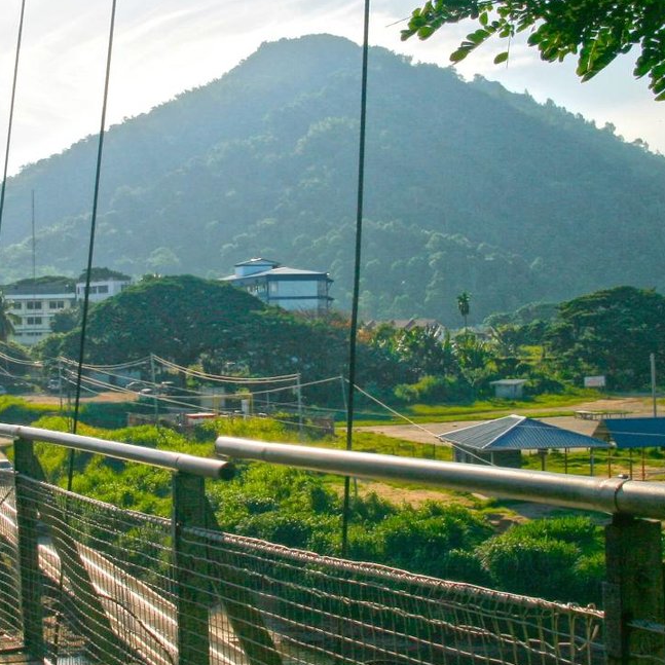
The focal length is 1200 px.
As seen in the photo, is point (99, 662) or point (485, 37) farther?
point (485, 37)

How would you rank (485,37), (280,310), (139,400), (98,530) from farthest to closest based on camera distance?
(280,310) → (139,400) → (485,37) → (98,530)

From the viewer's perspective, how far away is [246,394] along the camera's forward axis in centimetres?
4848

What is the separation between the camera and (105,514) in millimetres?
3454

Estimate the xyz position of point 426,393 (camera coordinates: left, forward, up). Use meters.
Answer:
(-4.57, 59.69, -3.01)

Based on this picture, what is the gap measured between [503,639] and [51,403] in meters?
53.5

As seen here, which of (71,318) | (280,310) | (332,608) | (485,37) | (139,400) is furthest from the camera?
(71,318)

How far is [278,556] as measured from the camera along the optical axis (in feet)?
8.30

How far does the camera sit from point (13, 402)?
50.6 m

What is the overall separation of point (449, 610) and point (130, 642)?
1685 millimetres

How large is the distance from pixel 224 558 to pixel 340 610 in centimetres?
38

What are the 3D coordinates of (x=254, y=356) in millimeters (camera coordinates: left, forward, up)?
(4152, 63223, -1262)

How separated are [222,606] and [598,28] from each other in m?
3.32

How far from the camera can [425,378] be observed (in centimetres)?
5998

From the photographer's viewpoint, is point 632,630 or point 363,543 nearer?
point 632,630

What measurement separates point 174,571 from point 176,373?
5830cm

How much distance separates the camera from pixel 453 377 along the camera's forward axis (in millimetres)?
59832

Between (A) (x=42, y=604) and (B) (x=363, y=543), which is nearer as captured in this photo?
(A) (x=42, y=604)

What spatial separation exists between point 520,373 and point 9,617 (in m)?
58.4

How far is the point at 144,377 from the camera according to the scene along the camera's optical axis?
6173 cm

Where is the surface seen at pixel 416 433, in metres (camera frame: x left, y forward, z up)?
(-3.55, 51.45, -4.30)

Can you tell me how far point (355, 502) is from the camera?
29.6 m

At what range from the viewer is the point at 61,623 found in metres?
4.00
